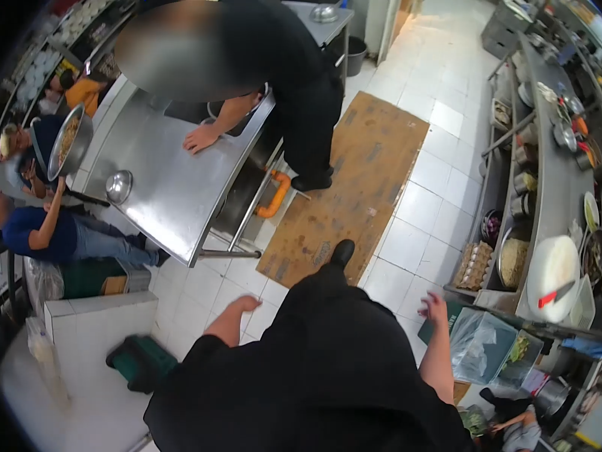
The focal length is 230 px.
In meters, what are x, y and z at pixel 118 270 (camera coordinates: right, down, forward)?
(-1.200, 0.273, 1.146)

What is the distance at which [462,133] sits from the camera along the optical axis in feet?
4.715

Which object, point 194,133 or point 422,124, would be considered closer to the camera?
point 194,133

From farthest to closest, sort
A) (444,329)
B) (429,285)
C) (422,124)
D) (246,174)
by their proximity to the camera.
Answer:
(422,124)
(429,285)
(246,174)
(444,329)

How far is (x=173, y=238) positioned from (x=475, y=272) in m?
1.468

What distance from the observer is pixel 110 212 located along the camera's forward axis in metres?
1.429

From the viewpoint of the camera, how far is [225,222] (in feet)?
4.208

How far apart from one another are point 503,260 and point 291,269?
1211 millimetres

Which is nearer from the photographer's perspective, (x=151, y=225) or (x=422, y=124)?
(x=151, y=225)

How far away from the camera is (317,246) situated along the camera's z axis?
148.0cm

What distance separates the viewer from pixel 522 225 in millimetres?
765

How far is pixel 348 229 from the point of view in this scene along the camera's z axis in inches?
57.38

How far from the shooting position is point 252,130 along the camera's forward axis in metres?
0.774

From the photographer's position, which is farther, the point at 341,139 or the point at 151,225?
the point at 341,139

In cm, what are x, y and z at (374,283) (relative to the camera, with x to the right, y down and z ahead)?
(46.9, 36.7, 140.5)

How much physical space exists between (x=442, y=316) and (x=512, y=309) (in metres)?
0.477

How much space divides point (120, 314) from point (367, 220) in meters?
1.756

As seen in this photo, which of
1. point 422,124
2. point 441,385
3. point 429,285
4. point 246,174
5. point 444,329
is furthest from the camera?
point 422,124

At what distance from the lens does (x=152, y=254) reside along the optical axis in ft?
4.451

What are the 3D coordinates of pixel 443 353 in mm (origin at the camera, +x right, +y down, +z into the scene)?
(363, 332, 452)

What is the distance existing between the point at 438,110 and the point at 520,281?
1.513m

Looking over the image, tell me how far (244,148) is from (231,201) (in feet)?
1.607

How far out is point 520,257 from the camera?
737mm
